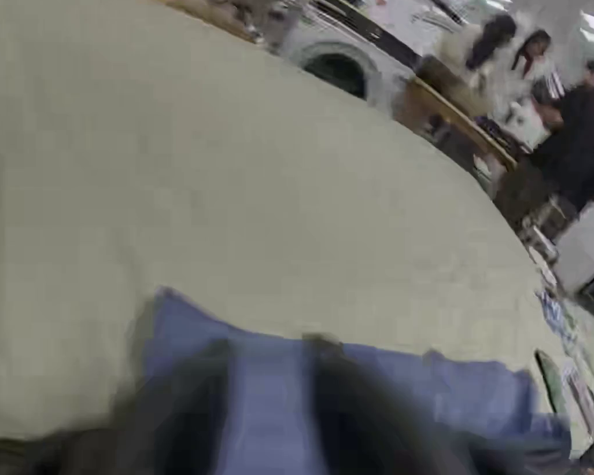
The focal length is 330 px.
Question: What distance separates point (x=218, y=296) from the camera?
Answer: 244 millimetres

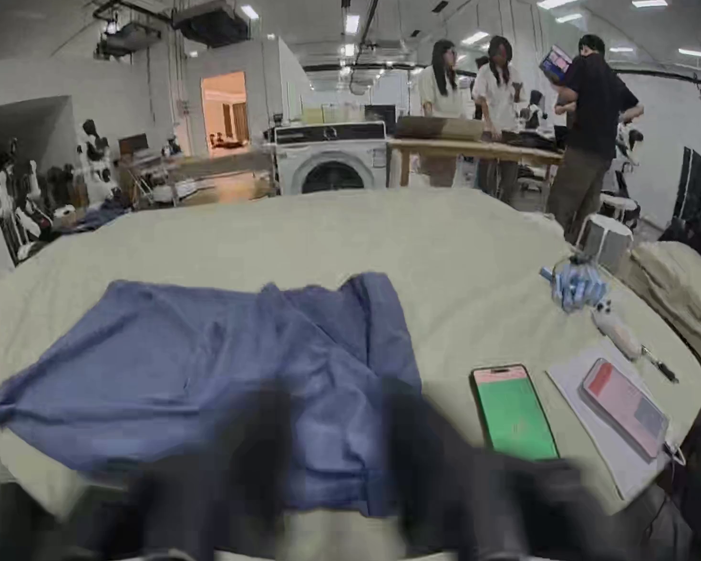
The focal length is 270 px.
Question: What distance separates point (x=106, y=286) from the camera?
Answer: 458 millimetres

